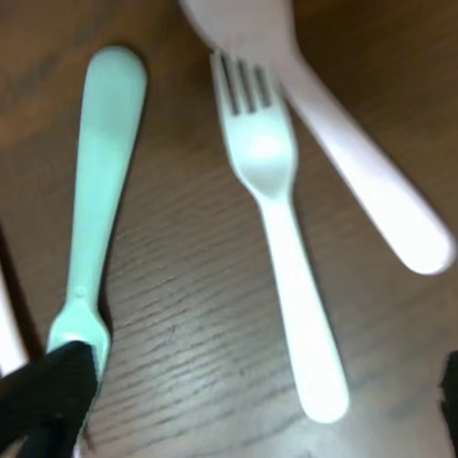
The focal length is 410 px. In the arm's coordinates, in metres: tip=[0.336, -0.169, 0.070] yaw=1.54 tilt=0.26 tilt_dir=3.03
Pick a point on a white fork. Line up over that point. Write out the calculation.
White fork: pixel (260, 138)
Where the gripper would land: (262, 276)
Offset right in the image ≈ -0.001 m
Offset up in the image ≈ 0.058 m
Image right, in the arm's axes = (cos(yaw), sin(yaw)) = (cos(1.54), sin(1.54)) = (0.031, 1.000)
Image up, in the arm's axes = (-sin(yaw), cos(yaw)) = (-1.000, 0.031)
Move = offset right × image right + offset up × image up = -0.001 × (0.031, 1.000) + 0.058 × (-1.000, 0.031) = (-0.058, 0.001) m
Goal = tip + move = (0.336, -0.169) + (-0.058, 0.001) = (0.278, -0.168) m
Distance to move = √((-0.058)² + 0.001²) = 0.058 m
Lined up already (within 0.02 m)? 0.058 ≥ 0.02, so no
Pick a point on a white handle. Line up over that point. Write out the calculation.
White handle: pixel (318, 375)
Where the gripper would land: (262, 276)
Offset right in the image ≈ 0.025 m
Offset up in the image ≈ -0.047 m
Image right, in the arm's axes = (cos(yaw), sin(yaw)) = (cos(1.54), sin(1.54)) = (0.031, 1.000)
Image up, in the arm's axes = (-sin(yaw), cos(yaw)) = (-1.000, 0.031)
Move = offset right × image right + offset up × image up = 0.025 × (0.031, 1.000) + (-0.047) × (-1.000, 0.031) = (0.048, 0.024) m
Goal = tip + move = (0.336, -0.169) + (0.048, 0.024) = (0.384, -0.145) m
Distance to move = √(0.048² + 0.024²) = 0.054 m
Lined up already (within 0.02 m)? 0.054 ≥ 0.02, so no
